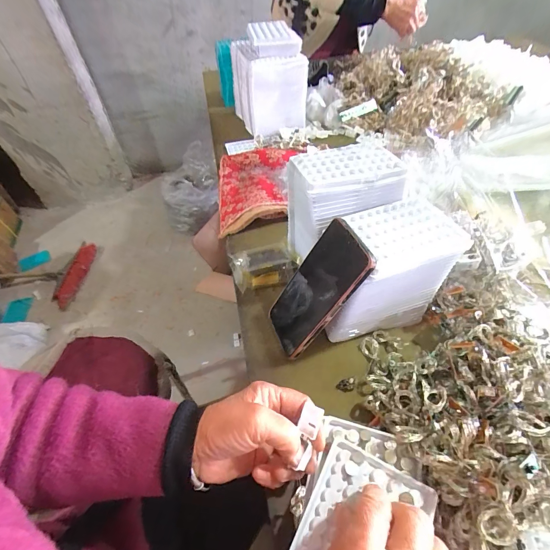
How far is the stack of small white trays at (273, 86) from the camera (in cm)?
73.8
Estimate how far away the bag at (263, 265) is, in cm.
46.7
